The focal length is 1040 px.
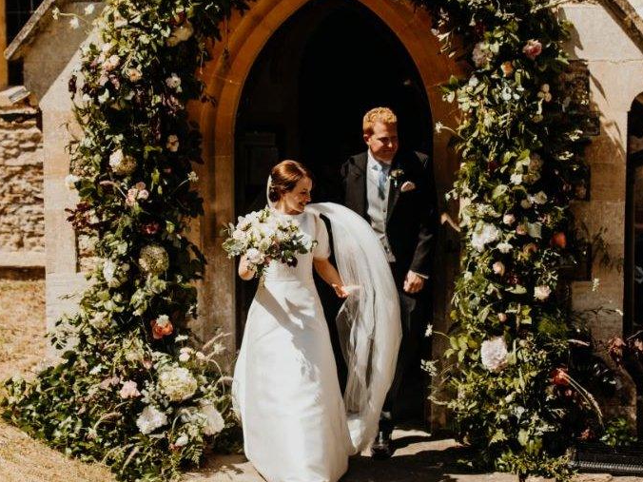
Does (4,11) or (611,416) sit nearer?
(611,416)

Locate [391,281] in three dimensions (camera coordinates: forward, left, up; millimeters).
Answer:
(6791, -459, -269)

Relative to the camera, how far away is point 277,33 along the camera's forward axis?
7.88 metres

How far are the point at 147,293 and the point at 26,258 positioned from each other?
692cm

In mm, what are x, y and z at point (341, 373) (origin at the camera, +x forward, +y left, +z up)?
(8366, -165, -1068)

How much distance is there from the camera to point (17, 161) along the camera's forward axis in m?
13.5

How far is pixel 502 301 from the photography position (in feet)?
22.3

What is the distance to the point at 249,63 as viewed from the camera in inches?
300

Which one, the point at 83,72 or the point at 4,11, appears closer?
the point at 83,72

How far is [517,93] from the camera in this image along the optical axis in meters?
6.63

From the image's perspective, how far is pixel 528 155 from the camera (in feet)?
21.5

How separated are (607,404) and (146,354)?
126 inches

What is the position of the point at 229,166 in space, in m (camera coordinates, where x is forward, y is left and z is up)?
(7.74, 0.68, 0.55)

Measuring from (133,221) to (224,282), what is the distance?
1064 mm

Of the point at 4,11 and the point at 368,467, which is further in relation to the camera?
the point at 4,11

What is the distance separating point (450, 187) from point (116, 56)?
2483 mm

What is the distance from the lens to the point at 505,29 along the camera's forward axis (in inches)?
260

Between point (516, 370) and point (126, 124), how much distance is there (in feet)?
10.1

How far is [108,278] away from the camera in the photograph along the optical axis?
6994 mm

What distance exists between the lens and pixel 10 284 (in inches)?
520

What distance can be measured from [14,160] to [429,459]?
841 cm
